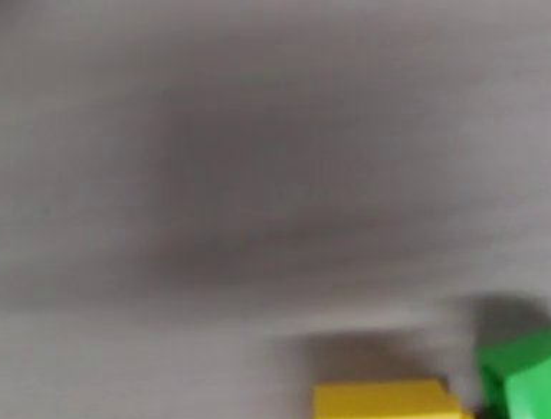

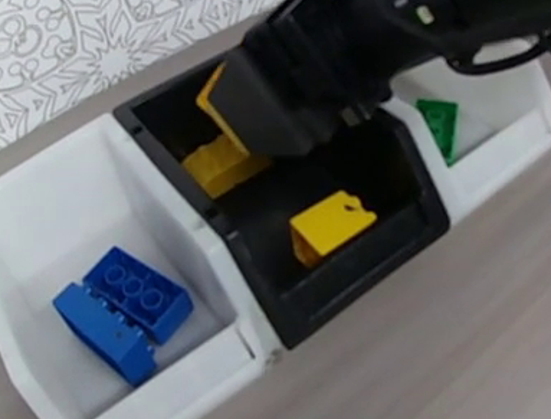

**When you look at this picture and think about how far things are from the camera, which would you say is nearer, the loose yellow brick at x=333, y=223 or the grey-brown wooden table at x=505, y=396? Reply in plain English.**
The grey-brown wooden table is the nearer one.

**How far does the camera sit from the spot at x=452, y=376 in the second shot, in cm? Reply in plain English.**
I'd say 30.1 cm.

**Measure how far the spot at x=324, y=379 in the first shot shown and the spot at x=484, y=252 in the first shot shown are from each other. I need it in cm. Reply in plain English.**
The distance is about 6.2 cm.

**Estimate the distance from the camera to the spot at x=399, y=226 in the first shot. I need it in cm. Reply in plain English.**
17.5 cm or so.

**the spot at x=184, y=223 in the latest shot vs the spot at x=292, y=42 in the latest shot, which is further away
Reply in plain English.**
the spot at x=184, y=223 in the latest shot

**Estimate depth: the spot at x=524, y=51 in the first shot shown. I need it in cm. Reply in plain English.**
Depth: 17.2 cm.

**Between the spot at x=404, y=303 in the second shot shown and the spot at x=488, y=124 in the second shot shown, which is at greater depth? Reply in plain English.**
I'd go with the spot at x=488, y=124 in the second shot shown.

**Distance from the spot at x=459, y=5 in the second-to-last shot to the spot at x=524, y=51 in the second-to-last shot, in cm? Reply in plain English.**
Around 2.5 cm, point to point.

